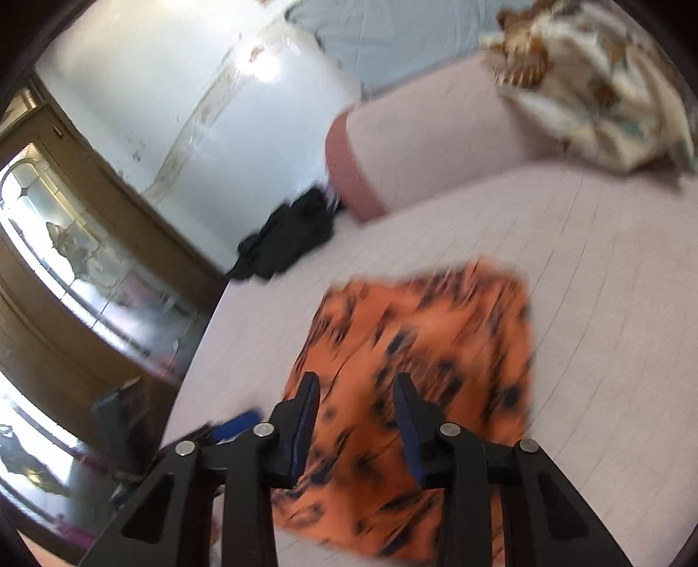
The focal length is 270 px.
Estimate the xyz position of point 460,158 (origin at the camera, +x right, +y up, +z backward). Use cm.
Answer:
(19.0, 26.3, -39.7)

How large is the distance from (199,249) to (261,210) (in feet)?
1.304

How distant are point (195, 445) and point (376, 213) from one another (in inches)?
20.43

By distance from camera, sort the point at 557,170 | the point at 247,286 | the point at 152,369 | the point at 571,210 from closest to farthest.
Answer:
the point at 571,210
the point at 557,170
the point at 247,286
the point at 152,369

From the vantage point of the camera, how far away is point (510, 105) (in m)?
0.292

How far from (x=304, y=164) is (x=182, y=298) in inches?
30.72

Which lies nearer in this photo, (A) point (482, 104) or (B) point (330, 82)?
(A) point (482, 104)

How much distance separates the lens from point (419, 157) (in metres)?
0.424

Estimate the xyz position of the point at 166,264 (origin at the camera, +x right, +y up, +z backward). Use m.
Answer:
(-0.830, 0.187, -0.971)

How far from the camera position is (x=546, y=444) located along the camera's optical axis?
0.479ft

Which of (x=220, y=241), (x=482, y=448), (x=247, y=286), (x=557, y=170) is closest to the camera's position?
(x=482, y=448)

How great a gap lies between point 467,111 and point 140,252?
1.245 metres

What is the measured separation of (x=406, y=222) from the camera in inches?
17.92

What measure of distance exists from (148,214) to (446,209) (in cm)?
120.9

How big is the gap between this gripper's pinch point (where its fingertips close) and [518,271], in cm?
23.5

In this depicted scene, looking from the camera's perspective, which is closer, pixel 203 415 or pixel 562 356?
pixel 562 356

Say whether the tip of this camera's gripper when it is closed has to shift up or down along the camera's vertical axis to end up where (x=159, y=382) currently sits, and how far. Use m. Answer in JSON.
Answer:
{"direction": "down", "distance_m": 0.286}

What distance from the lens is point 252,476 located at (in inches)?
2.22

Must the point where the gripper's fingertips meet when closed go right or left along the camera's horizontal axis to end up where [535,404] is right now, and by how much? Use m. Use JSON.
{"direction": "right", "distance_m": 0.148}

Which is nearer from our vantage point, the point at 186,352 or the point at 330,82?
the point at 330,82

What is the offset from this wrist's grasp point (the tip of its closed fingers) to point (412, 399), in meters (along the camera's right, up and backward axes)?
(0.022, 0.001, 0.033)

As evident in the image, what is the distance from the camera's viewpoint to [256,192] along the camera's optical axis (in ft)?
2.981

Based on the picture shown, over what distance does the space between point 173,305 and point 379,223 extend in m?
0.980

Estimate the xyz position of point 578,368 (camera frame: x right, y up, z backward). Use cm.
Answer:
(18.9, -5.3, -16.1)

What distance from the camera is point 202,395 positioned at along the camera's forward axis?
531 millimetres

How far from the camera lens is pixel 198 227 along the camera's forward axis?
108.1 cm

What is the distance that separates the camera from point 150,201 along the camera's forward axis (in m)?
0.894
